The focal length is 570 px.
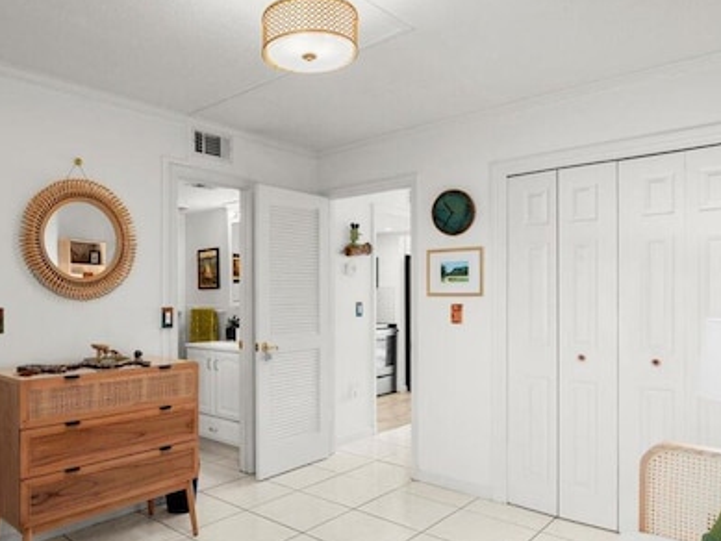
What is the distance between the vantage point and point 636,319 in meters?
3.44

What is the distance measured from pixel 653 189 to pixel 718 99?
509mm

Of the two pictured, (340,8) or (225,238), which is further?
(225,238)

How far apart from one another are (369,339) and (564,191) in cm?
229

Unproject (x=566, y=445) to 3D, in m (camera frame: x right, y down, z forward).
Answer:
(1.21, 1.06, 3.61)

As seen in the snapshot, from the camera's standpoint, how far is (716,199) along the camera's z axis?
3.25 meters

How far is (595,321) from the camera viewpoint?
356cm

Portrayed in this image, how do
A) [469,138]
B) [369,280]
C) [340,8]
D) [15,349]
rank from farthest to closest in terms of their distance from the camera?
[369,280] > [469,138] > [15,349] > [340,8]

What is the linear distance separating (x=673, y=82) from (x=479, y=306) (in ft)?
5.28

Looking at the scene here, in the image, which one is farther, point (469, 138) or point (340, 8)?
point (469, 138)

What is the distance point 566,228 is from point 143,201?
8.53 ft

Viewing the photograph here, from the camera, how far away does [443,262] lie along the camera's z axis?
13.4ft

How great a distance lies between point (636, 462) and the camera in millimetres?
3398

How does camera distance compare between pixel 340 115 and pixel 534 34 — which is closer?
pixel 534 34

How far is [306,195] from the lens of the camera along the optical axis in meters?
4.45

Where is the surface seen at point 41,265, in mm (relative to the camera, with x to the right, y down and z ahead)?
(-1739, -28, 2885)

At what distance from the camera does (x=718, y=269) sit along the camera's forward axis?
322cm

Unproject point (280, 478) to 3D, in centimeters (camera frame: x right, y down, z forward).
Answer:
(-60, 153, 407)

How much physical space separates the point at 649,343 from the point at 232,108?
9.30ft

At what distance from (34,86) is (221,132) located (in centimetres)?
132

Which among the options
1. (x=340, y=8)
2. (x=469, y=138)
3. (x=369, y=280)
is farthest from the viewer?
(x=369, y=280)

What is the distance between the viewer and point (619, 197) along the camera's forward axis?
3.50 m

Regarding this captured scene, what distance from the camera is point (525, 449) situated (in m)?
3.75
